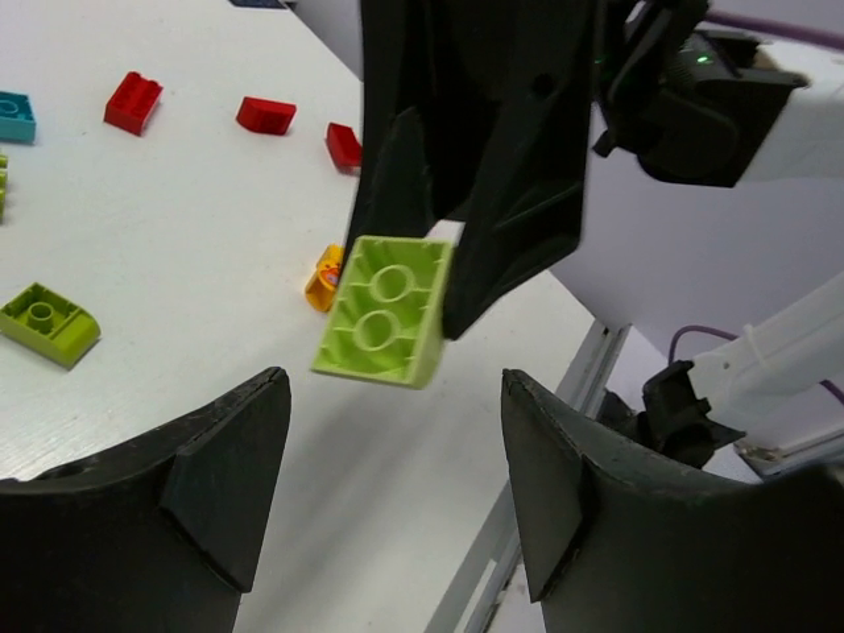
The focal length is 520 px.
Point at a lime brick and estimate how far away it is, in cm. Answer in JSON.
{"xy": [385, 310], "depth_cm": 15.6}
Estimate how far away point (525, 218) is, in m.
0.173
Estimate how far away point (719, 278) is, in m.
0.714
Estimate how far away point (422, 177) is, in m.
0.202
